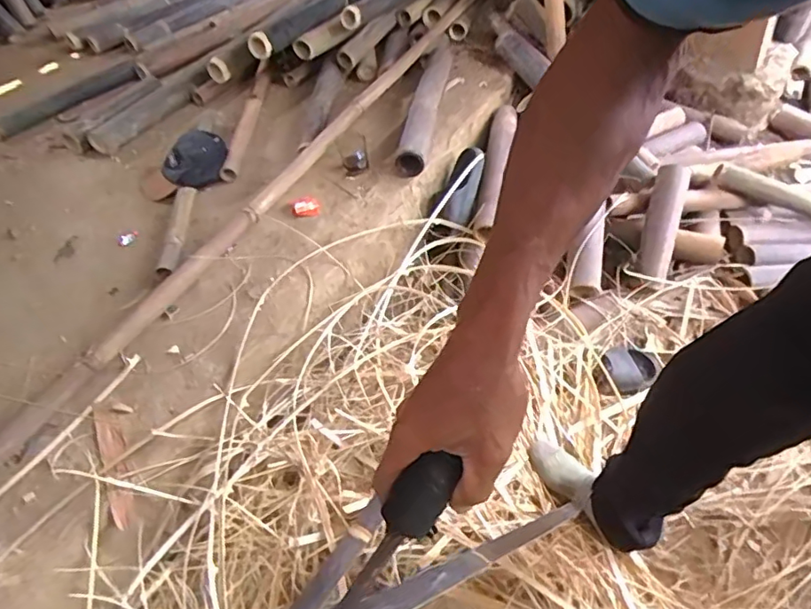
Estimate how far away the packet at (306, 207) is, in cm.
130.5
